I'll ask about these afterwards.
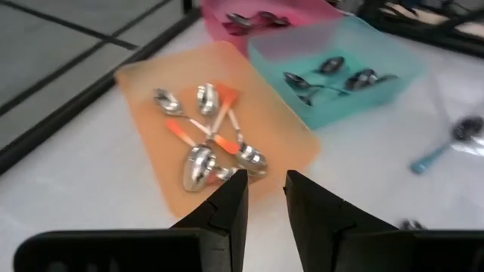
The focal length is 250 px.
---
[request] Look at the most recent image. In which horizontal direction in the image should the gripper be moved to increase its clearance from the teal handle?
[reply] left
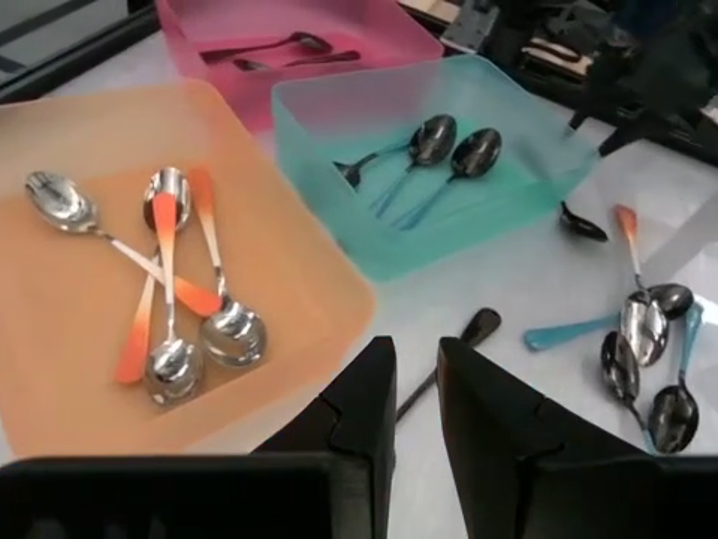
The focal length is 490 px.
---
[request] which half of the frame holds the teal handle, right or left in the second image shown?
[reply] right
